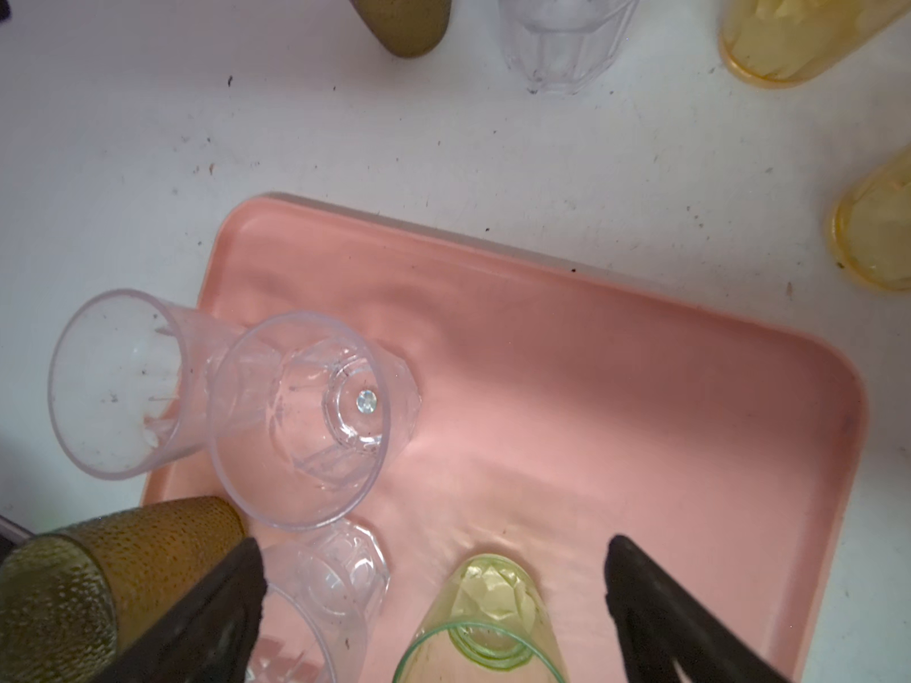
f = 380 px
<question>Give the lateral move that would center the gripper on the salmon-pink rectangular tray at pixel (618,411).</question>
<answer>right 10.8cm</answer>
<question>Is the gripper going to be short of the salmon-pink rectangular tray even after moving 5.5cm in the direction it points?</question>
<answer>yes</answer>
